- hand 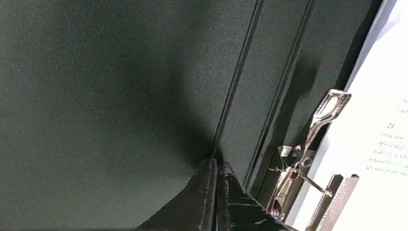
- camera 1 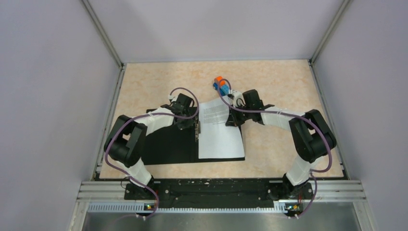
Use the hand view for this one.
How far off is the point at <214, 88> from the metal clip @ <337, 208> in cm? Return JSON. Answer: {"value_cm": 7.2}
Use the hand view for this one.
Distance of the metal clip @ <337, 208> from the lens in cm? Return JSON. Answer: {"value_cm": 14.5}
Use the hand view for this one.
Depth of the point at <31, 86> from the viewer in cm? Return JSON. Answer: {"value_cm": 11.6}
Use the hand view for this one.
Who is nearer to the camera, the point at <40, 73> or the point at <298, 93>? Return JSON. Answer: {"value": "point at <40, 73>"}
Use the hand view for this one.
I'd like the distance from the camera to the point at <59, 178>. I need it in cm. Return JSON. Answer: {"value_cm": 13.3}
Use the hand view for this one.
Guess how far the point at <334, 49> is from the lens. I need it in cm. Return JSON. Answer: {"value_cm": 13.4}
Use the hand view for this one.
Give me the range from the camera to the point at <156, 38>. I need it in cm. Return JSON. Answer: {"value_cm": 11.7}
